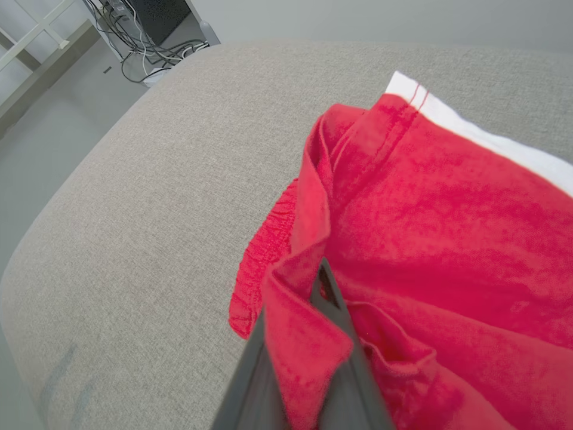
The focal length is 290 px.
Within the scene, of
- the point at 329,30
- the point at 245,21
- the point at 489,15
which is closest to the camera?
the point at 489,15

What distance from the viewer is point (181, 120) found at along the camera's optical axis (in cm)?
36.3

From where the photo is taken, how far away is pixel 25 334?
28.6 cm

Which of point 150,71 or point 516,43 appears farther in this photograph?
point 150,71

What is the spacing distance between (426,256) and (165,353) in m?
0.181

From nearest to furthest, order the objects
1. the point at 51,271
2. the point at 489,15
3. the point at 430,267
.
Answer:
the point at 430,267 → the point at 51,271 → the point at 489,15

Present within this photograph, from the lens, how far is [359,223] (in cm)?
16.1

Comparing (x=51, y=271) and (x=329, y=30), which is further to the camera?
(x=329, y=30)

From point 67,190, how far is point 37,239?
70 millimetres

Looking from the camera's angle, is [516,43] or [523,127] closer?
[523,127]

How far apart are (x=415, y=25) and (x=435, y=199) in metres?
0.494

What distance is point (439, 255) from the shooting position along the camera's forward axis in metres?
0.147

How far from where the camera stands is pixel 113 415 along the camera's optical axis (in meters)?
0.205

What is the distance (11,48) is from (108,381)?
2411 millimetres

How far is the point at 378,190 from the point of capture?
0.544ft

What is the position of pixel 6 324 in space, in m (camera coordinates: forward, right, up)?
(0.310, -0.296, -0.116)

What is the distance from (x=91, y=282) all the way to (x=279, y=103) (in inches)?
9.89

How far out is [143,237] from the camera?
270mm

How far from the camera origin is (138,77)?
4.322ft

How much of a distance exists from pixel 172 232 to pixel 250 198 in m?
0.075

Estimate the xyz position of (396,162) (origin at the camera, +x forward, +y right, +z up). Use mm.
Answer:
(169, 64, 30)

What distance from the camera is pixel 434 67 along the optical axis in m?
0.261

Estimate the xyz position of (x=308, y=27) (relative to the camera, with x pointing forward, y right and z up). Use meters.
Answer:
(0.641, 0.048, 0.412)
